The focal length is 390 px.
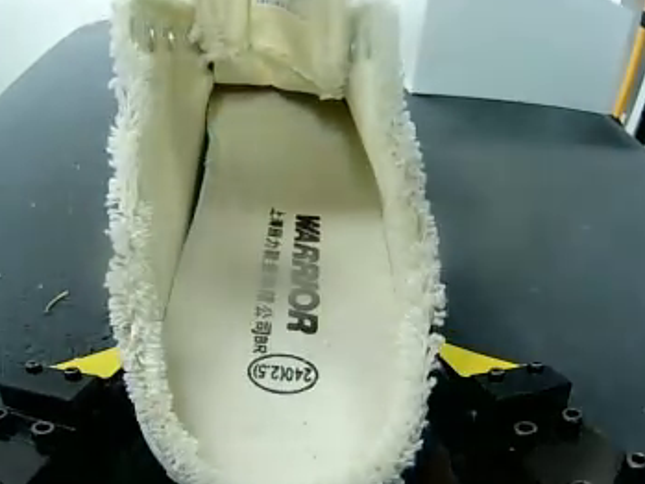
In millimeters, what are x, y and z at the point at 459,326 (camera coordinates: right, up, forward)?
(53, -33, 142)

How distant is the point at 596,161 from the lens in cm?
26.9

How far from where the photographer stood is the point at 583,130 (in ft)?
1.043

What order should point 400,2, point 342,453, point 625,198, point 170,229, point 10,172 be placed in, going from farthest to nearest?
point 400,2 > point 625,198 > point 10,172 > point 170,229 > point 342,453

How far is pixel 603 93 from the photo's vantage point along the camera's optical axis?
1.175 feet

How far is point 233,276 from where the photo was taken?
112 mm

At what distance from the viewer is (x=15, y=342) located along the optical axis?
107 mm

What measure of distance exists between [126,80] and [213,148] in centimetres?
6.2

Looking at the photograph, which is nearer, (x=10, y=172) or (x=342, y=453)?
(x=342, y=453)

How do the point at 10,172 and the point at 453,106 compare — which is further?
the point at 453,106

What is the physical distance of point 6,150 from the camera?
0.193 meters

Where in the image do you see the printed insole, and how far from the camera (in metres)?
[287,298], 0.109 metres

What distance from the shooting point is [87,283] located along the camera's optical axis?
0.132 meters

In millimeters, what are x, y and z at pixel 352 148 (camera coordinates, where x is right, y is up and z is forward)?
(12, 37, 153)

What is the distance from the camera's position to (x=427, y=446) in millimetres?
108

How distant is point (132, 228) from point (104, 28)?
53.6 centimetres

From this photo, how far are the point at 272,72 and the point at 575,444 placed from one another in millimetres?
166
